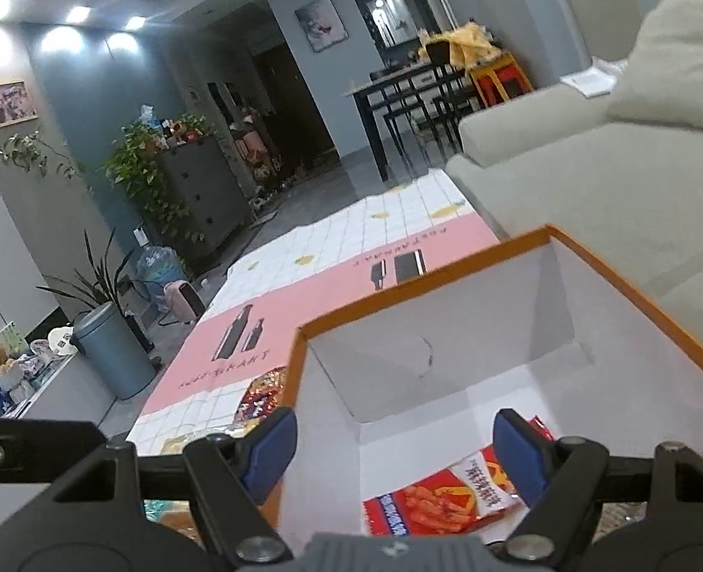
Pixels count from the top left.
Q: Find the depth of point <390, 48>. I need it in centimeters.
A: Roughly 464.1cm.
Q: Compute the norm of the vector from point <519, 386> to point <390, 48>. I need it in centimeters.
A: The distance is about 508.9cm.
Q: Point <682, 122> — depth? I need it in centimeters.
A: That's 65.7cm.
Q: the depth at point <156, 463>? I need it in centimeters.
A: That's 8.9cm.
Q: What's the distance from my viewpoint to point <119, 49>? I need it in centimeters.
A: It's about 330.3cm away.
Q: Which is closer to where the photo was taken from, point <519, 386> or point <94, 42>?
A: The closer one is point <519, 386>.
